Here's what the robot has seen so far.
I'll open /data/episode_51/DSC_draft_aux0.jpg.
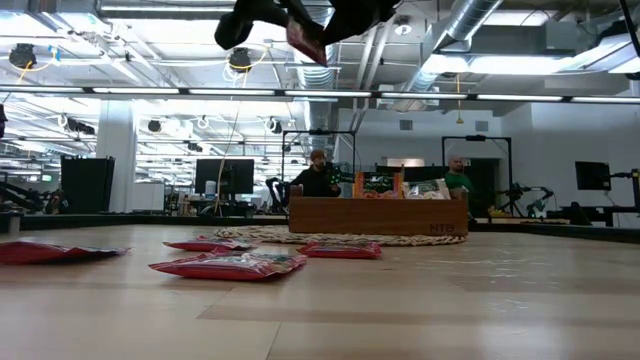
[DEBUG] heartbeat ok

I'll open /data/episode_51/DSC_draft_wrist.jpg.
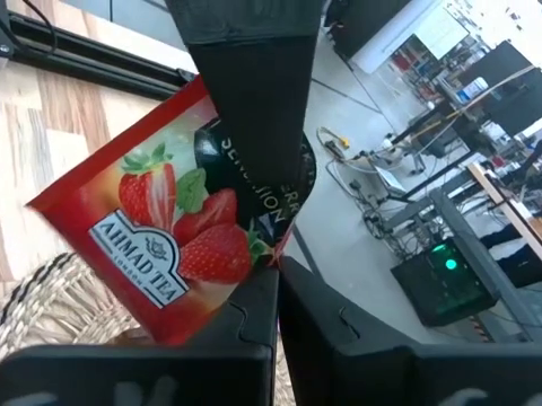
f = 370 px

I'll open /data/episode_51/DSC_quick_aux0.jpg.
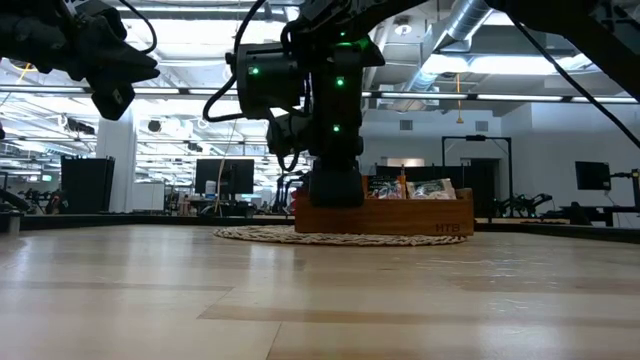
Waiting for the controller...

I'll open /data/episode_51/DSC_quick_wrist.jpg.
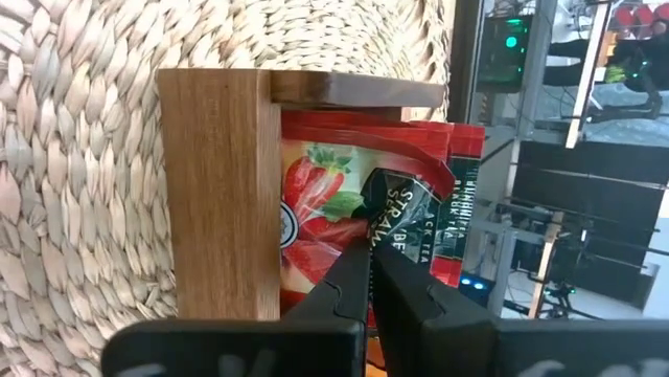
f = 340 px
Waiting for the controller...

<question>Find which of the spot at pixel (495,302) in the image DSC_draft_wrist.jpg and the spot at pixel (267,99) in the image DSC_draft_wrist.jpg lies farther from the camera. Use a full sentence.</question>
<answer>Between the spot at pixel (267,99) in the image DSC_draft_wrist.jpg and the spot at pixel (495,302) in the image DSC_draft_wrist.jpg, the one that lies farther from the camera is the spot at pixel (495,302) in the image DSC_draft_wrist.jpg.</answer>
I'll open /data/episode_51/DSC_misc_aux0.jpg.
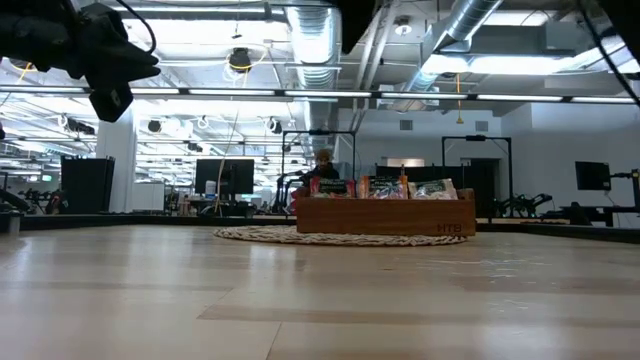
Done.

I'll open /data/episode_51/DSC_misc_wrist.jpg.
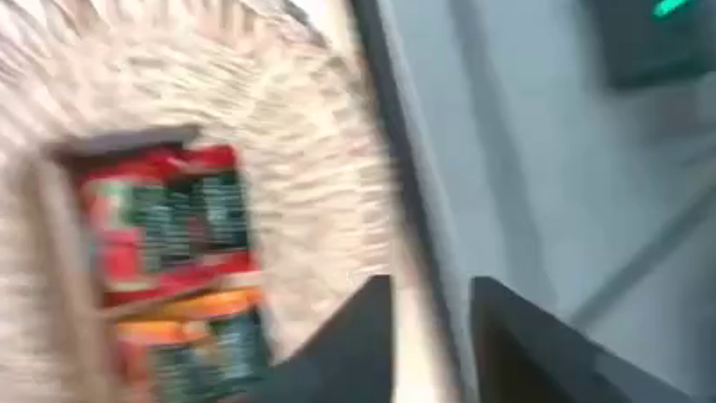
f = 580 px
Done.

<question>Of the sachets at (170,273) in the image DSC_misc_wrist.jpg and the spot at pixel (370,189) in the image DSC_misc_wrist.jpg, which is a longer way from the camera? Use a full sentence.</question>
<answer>Of the sachets at (170,273) in the image DSC_misc_wrist.jpg and the spot at pixel (370,189) in the image DSC_misc_wrist.jpg, the one sitting further away is the spot at pixel (370,189) in the image DSC_misc_wrist.jpg.</answer>
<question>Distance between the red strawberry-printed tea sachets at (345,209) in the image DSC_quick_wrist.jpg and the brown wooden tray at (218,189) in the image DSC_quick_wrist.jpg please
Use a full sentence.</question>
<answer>The direct distance between the red strawberry-printed tea sachets at (345,209) in the image DSC_quick_wrist.jpg and the brown wooden tray at (218,189) in the image DSC_quick_wrist.jpg works out to 0.04 metres.</answer>
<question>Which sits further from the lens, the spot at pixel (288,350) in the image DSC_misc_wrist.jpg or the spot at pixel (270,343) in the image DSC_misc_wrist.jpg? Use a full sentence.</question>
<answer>Between the spot at pixel (270,343) in the image DSC_misc_wrist.jpg and the spot at pixel (288,350) in the image DSC_misc_wrist.jpg, the more distant from the lens is the spot at pixel (288,350) in the image DSC_misc_wrist.jpg.</answer>
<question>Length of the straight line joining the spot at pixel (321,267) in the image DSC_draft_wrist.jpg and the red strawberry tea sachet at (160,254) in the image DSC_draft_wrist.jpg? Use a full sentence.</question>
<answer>Measured in 3D, the distance from the spot at pixel (321,267) in the image DSC_draft_wrist.jpg to the red strawberry tea sachet at (160,254) in the image DSC_draft_wrist.jpg is 2.09 metres.</answer>
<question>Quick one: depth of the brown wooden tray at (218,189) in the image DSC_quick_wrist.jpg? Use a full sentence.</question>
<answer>Measured from the camera, the brown wooden tray at (218,189) in the image DSC_quick_wrist.jpg is 0.09 metres away.</answer>
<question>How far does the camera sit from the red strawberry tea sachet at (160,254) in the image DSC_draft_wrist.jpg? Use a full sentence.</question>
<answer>The red strawberry tea sachet at (160,254) in the image DSC_draft_wrist.jpg has a depth from the camera of 0.10 metres.</answer>
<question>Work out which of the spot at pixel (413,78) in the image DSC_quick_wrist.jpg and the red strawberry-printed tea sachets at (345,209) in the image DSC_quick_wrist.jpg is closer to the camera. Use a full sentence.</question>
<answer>Of the spot at pixel (413,78) in the image DSC_quick_wrist.jpg and the red strawberry-printed tea sachets at (345,209) in the image DSC_quick_wrist.jpg, nearest the camera position is the red strawberry-printed tea sachets at (345,209) in the image DSC_quick_wrist.jpg.</answer>
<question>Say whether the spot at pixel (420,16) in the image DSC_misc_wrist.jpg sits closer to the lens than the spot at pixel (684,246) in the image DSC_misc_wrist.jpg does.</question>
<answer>Yes.</answer>
